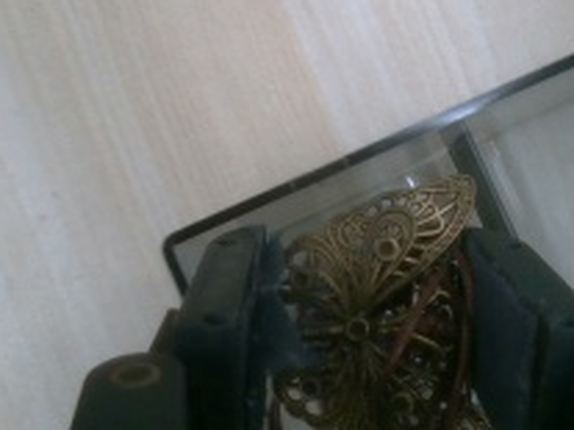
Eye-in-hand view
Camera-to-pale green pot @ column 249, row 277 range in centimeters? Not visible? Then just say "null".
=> null
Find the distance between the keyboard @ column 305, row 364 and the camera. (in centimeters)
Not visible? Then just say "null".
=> null
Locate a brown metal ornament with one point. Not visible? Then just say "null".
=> column 386, row 317
